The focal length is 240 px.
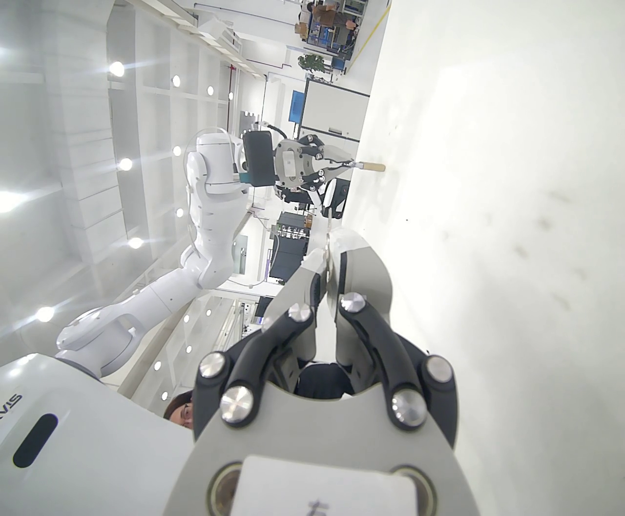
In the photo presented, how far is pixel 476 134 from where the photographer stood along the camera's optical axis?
0.174m

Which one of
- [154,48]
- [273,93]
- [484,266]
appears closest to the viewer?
[484,266]

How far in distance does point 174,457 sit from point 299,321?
452 millimetres

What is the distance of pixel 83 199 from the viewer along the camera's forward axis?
2.984 metres

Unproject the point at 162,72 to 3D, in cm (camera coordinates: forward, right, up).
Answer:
(388.2, -278.3, 310.3)

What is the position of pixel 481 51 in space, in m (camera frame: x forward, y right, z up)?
(0.178, 0.131, 0.158)

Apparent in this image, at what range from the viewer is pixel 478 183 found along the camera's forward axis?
166 millimetres

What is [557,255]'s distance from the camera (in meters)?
0.108

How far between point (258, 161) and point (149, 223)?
5.162m

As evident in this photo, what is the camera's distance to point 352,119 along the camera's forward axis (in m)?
2.335

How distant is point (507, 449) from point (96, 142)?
4595 mm

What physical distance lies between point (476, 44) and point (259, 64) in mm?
7347

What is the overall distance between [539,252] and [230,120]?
24.410 ft

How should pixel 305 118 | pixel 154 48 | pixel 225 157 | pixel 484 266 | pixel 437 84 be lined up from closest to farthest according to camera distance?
pixel 484 266 → pixel 437 84 → pixel 225 157 → pixel 305 118 → pixel 154 48

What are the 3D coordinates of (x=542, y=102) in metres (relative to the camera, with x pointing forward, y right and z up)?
(0.123, 0.126, 0.081)

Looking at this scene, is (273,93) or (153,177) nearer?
(153,177)

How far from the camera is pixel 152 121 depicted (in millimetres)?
3890

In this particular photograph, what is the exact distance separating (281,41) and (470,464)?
21.923 feet

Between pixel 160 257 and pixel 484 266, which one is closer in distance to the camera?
pixel 484 266

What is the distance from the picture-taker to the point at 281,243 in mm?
3030

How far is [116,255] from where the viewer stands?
3731 millimetres

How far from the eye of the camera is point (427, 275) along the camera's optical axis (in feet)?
0.694

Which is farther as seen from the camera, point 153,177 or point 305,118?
point 153,177
